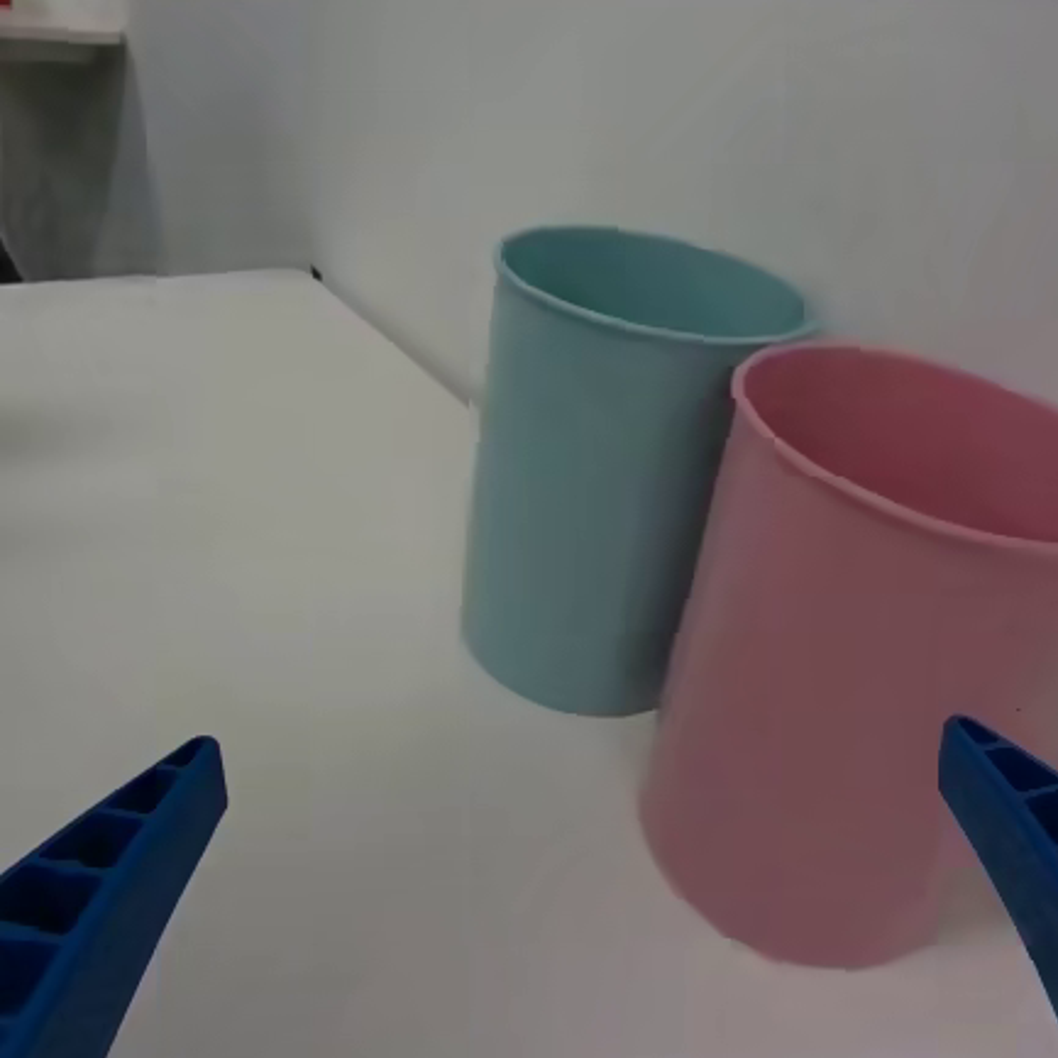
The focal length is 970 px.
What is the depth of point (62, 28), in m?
1.467
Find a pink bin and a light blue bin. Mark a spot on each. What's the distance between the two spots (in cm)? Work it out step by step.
Pink bin: at (861, 555), depth ≈ 31.6 cm
Light blue bin: at (604, 414), depth ≈ 42.7 cm
Gap in the image plane ≈ 9.8 cm
Depth gap = 42.7 - 31.6 = 11.1 cm
Distance = √(gap in the image plane² + depth gap²) = √(9.8² + 11.1²) = 14.8 cm
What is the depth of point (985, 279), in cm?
43.5
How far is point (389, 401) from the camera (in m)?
0.807
